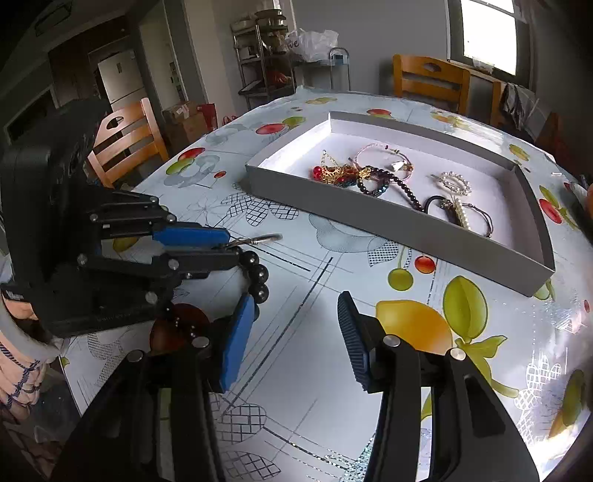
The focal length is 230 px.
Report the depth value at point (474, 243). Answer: 12.0 centimeters
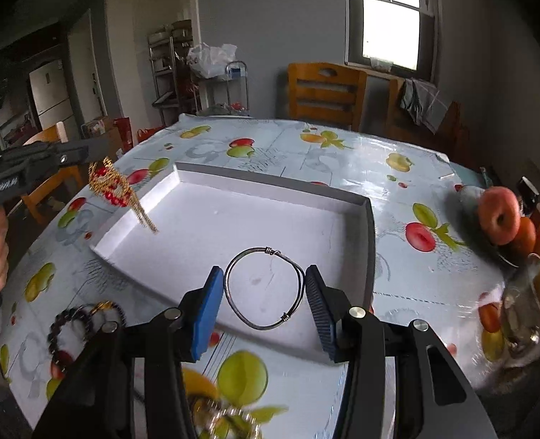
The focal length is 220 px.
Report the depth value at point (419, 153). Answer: 42.3 centimeters
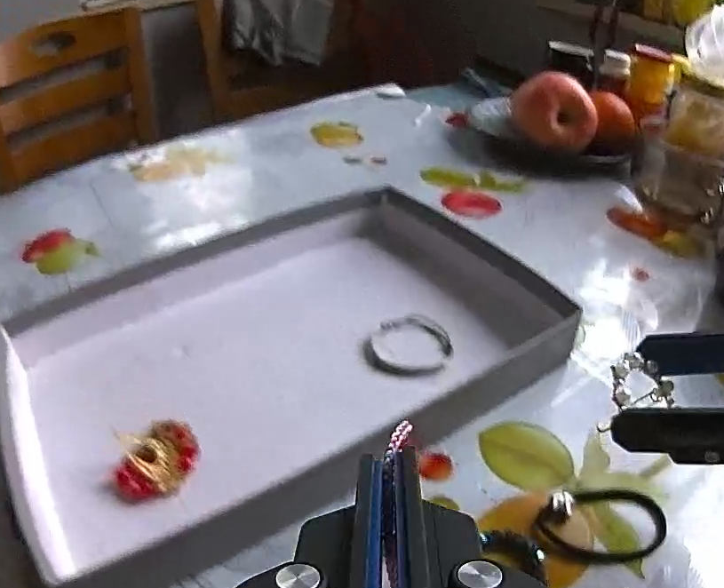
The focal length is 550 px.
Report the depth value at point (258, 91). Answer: 119.9 centimeters
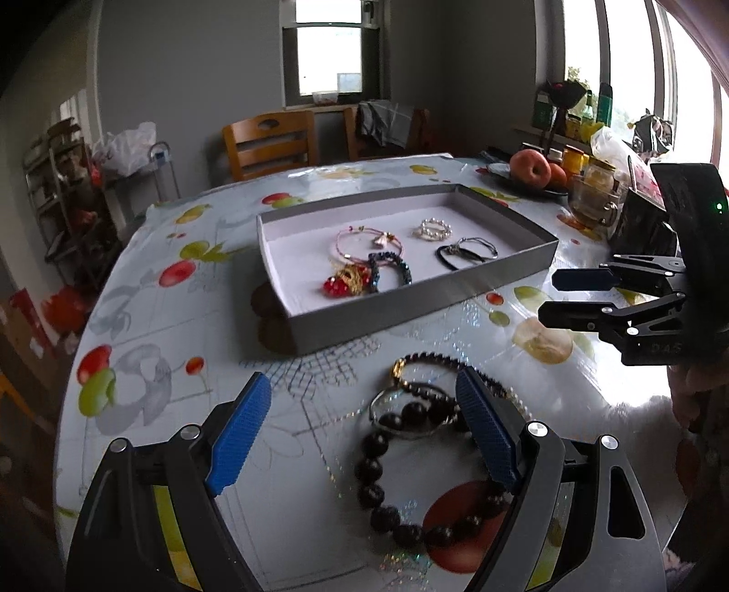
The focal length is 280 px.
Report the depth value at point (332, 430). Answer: 14.8 centimeters
